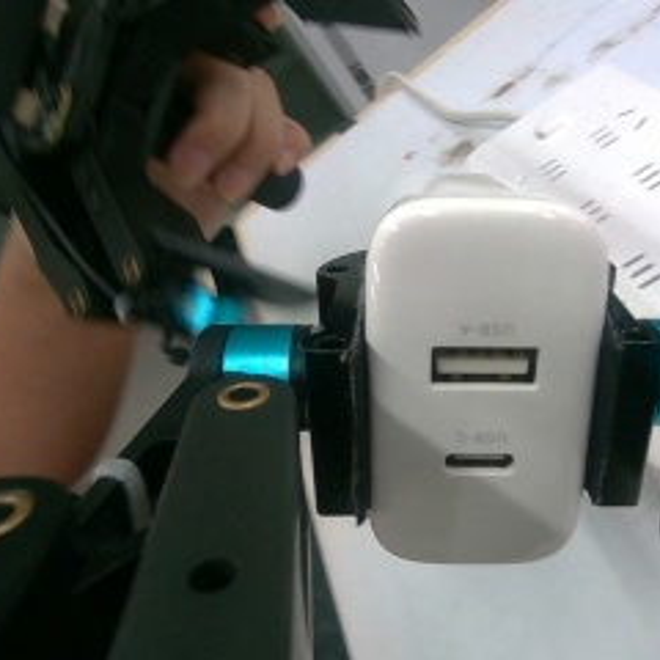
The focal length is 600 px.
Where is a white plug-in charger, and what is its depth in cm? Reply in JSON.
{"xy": [488, 281], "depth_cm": 8.5}
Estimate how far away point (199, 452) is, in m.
0.064
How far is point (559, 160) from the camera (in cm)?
26.4
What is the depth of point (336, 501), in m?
0.092
